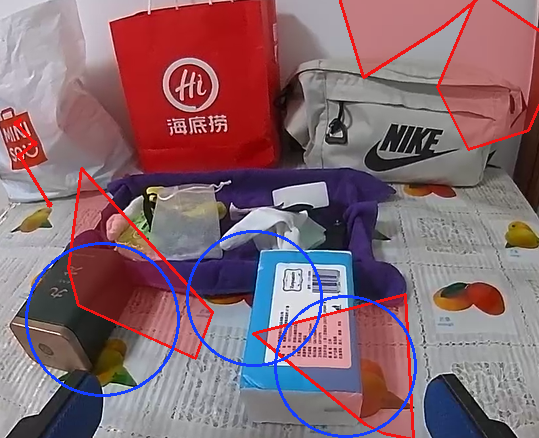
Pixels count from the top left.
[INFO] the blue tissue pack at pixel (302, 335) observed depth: 30.2cm
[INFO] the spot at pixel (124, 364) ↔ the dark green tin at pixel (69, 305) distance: 7.8cm
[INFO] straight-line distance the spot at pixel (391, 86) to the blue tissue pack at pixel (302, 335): 40.9cm
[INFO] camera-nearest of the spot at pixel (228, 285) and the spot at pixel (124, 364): the spot at pixel (124, 364)
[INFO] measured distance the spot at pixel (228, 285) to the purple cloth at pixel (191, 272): 4.1cm
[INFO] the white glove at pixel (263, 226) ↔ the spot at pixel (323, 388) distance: 20.0cm
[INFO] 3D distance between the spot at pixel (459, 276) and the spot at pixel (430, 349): 12.0cm
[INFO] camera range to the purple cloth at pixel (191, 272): 40.7cm
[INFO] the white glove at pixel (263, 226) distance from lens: 42.4cm
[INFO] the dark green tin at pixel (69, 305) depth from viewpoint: 33.9cm
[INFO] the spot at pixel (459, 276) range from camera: 42.9cm
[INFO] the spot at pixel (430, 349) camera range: 34.8cm
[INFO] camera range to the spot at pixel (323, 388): 26.3cm
